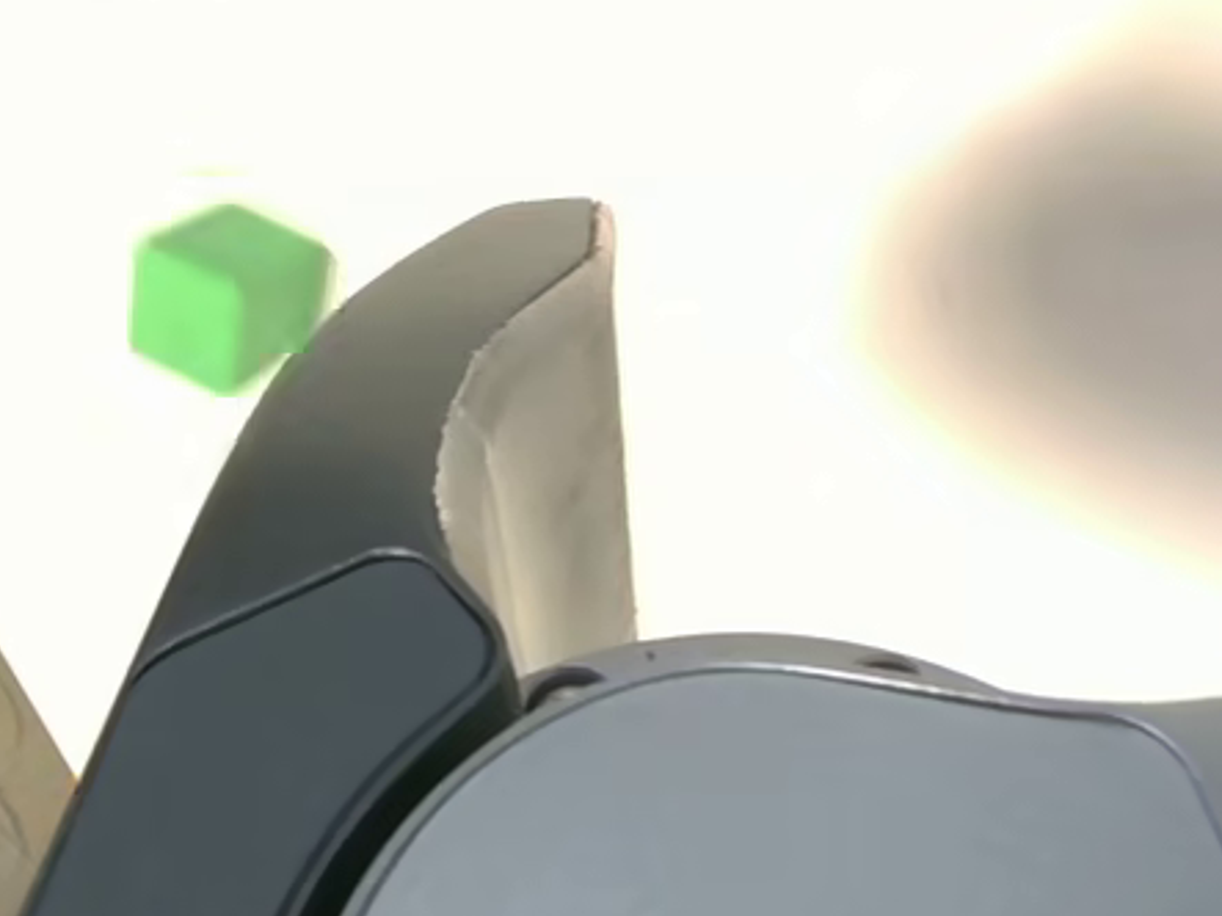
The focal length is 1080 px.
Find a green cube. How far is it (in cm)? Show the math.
Position in the image: (230, 282)
Edges: (182, 376), (261, 218)
Span in the image = sqrt((261 - 182)**2 + (376 - 218)**2) = 177 px
Actual span ~ 5.3 cm
Depth = focal length * actual span / span in the image = 1080 * 5.3 / 177 = 32.3 cm
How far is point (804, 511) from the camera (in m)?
0.310
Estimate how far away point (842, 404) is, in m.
0.293
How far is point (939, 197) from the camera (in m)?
0.261
